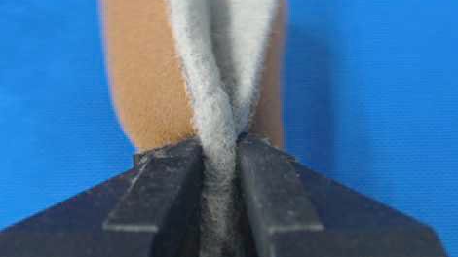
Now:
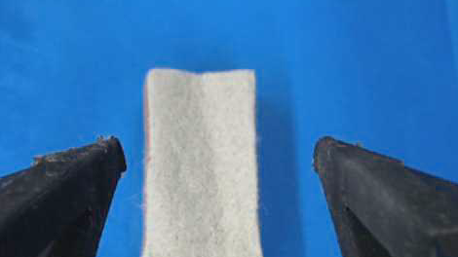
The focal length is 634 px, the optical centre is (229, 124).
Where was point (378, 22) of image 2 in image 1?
out of view
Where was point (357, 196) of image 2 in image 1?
on the gripper
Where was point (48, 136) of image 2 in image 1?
[53, 77]
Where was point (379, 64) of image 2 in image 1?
out of view
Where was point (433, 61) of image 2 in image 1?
out of view
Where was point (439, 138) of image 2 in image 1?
out of view
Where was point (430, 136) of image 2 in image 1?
out of view
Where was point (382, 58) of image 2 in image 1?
out of view
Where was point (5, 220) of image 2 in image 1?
on the gripper
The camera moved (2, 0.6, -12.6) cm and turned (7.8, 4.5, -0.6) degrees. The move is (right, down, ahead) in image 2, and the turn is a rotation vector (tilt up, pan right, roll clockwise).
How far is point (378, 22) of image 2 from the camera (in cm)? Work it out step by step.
In image 1: out of view, so can't triangulate
Estimated depth ≈ 36.9 cm
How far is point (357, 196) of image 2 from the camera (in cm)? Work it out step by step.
In image 1: it moves with the camera, so can't triangulate
Estimated depth ≈ 12.2 cm
